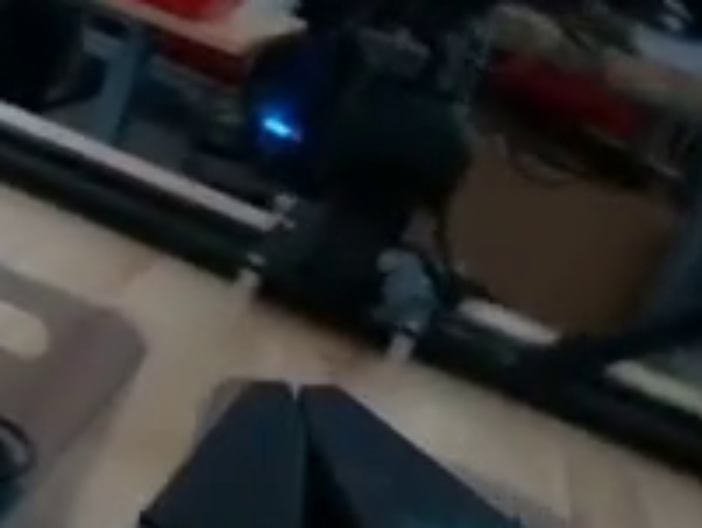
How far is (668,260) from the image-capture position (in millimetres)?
2341

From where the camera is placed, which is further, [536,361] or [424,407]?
[536,361]

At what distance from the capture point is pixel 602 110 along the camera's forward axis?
8.170 ft

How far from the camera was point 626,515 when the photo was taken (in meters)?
0.660

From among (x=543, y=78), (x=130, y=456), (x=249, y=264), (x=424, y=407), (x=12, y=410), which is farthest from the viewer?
(x=543, y=78)

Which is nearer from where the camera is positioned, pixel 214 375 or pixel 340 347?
pixel 214 375

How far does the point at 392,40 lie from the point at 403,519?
630 millimetres

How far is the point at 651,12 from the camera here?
56.9 centimetres

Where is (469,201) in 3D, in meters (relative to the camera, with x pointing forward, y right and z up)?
(2.225, 0.221, 0.121)

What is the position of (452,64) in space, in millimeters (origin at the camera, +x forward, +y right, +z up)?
(700, 59, 121)

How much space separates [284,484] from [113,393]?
34.2 centimetres

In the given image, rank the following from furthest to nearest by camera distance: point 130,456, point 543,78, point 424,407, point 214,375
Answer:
point 543,78, point 424,407, point 214,375, point 130,456

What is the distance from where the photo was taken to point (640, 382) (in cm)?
82.6

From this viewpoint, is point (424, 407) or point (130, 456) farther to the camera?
point (424, 407)

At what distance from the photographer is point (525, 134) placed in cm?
240.4

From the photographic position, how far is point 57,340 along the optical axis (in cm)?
42.6

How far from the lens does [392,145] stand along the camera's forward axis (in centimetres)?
71.7

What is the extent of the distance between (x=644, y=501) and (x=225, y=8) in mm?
1765

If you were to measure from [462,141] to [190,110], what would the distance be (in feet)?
9.735

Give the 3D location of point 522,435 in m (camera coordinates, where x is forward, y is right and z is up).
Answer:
(0.710, 0.102, -0.104)

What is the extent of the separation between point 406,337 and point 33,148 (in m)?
0.306

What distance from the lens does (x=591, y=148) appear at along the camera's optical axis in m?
2.491

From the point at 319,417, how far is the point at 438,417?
0.597 meters
